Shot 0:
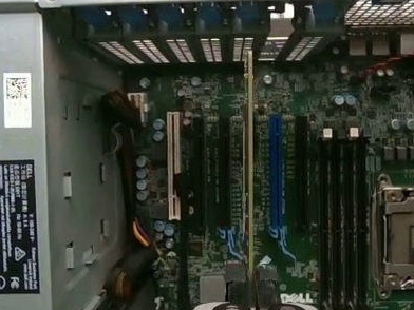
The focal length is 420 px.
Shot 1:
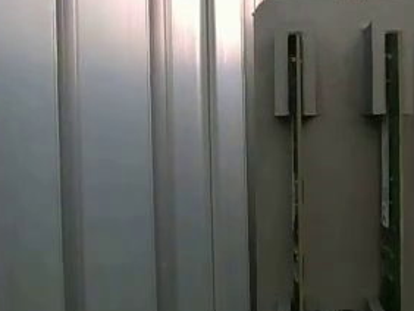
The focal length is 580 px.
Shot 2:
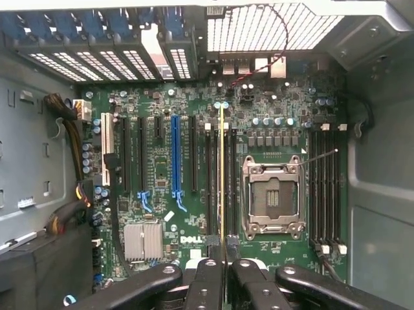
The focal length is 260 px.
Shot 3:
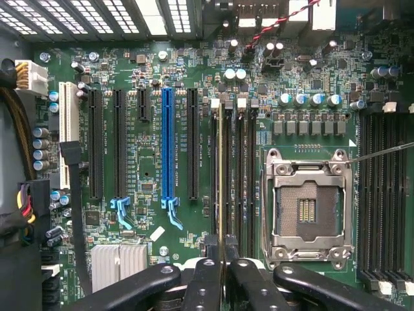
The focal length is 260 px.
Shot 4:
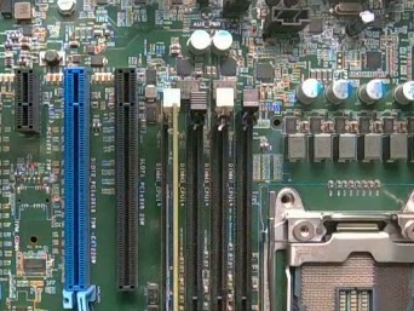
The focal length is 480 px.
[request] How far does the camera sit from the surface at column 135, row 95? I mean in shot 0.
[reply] 31.5 centimeters.
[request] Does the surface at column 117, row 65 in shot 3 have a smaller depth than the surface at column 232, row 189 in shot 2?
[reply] Yes.
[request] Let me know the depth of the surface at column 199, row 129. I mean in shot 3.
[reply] 21.7 centimeters.
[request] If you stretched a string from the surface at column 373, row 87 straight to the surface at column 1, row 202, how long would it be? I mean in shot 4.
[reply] 16.3 centimeters.
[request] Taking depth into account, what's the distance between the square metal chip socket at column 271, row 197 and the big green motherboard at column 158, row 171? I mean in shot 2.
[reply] 14.0 centimeters.
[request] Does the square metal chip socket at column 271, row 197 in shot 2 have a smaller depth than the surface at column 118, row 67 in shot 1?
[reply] No.
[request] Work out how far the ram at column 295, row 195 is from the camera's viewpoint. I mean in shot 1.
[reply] 22.9 centimeters.
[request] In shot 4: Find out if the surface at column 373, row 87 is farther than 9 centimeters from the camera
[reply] Yes.
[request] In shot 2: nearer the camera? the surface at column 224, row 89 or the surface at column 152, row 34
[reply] The surface at column 152, row 34.
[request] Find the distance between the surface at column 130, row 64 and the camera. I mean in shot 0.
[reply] 32.5 centimeters.
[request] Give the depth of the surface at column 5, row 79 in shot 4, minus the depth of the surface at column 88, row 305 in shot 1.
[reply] -5.8 centimeters.
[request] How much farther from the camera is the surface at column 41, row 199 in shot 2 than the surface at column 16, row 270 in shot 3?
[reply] 7.1 centimeters.
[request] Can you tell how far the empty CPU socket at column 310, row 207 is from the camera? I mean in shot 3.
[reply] 21.5 centimeters.
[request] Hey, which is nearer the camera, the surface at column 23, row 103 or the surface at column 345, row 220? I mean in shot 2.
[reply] The surface at column 23, row 103.
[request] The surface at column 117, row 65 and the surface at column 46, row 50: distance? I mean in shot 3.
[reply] 6.3 centimeters.
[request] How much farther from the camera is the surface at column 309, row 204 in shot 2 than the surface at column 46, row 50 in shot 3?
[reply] 9.0 centimeters.
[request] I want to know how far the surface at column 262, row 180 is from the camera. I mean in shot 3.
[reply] 21.5 centimeters.
